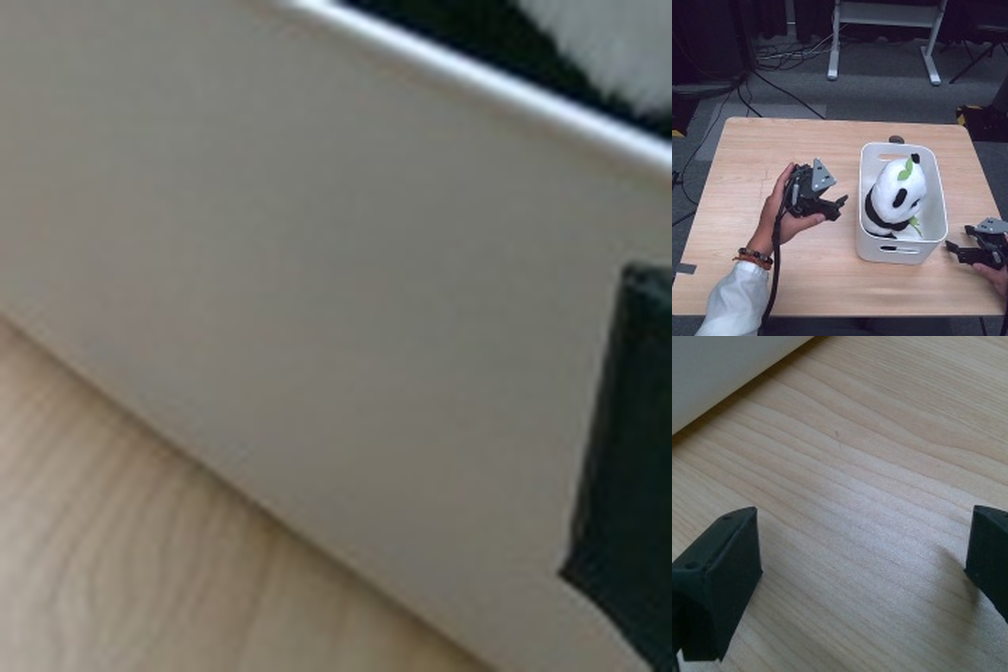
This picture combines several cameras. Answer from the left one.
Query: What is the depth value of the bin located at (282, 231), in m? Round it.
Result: Around 0.19 metres.
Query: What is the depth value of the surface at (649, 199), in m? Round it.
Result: Around 0.13 metres.
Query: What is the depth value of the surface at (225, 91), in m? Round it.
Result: Around 0.17 metres.
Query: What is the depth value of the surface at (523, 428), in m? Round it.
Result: Around 0.19 metres.
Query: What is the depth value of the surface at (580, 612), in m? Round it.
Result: Around 0.22 metres.
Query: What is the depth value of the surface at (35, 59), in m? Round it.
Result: Around 0.20 metres.
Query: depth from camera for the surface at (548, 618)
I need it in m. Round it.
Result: Around 0.22 metres.
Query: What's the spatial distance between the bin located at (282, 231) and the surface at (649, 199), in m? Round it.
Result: Around 0.07 metres.
